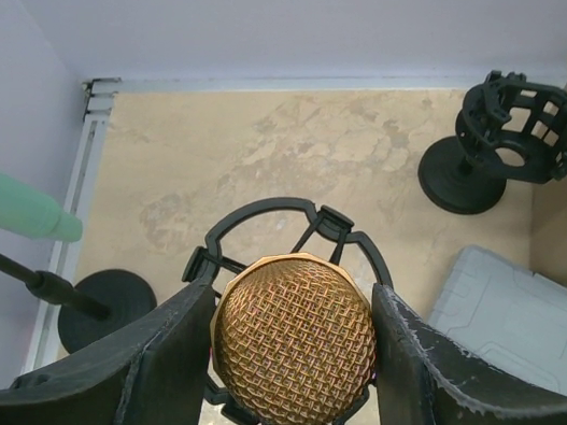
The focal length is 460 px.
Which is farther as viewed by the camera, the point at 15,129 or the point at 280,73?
the point at 280,73

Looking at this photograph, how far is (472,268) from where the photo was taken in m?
0.480

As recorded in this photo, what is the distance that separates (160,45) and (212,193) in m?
0.217

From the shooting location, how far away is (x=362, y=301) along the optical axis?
0.423 feet

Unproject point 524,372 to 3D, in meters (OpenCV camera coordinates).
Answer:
(0.237, 0.157, 0.433)

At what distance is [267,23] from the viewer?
0.591 meters

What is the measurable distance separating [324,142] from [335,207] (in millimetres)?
95

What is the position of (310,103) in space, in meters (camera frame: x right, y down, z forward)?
(0.039, -0.151, 0.646)

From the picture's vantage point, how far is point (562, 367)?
0.430 m

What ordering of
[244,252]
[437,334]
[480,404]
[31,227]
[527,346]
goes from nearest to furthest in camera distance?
[480,404], [437,334], [31,227], [527,346], [244,252]

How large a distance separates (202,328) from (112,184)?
1.758 feet

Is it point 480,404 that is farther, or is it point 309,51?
point 309,51

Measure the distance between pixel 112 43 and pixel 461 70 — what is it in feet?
1.584

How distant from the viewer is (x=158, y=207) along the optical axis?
59.9cm

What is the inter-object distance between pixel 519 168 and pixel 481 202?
175 millimetres

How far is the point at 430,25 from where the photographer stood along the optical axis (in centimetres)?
57.4

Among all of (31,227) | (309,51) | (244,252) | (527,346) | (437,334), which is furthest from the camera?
(309,51)

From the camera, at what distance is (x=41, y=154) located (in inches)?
24.47

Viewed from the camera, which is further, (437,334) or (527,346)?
(527,346)

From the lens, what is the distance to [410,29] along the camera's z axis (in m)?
0.584

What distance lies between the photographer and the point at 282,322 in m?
0.124

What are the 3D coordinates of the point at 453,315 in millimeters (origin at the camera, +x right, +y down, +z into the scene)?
(175, 106, 462)

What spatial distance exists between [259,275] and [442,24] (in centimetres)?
55.0
